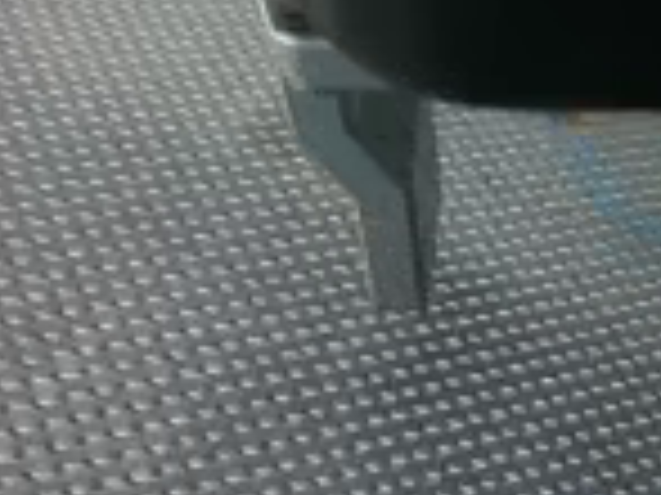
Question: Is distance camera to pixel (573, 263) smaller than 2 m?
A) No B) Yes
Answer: B)

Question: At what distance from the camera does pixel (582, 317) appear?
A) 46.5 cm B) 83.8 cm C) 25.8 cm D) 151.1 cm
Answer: B)

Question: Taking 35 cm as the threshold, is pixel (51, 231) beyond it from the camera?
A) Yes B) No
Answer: A)

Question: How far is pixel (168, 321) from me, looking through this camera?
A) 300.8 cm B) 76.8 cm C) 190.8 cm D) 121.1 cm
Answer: B)

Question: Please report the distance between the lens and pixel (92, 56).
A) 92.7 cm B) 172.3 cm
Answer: A)

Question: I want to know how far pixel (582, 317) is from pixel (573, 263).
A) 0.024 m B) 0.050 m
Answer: B)

